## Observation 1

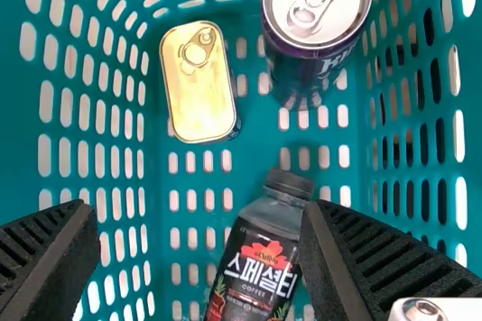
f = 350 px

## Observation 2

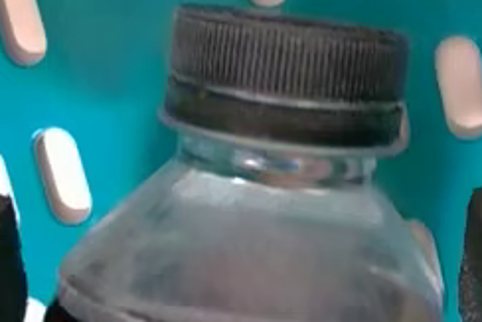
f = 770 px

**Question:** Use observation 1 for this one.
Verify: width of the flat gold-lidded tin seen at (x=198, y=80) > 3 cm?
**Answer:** yes

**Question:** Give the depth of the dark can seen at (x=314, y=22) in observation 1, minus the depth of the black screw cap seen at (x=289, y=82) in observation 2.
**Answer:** 6.7 cm

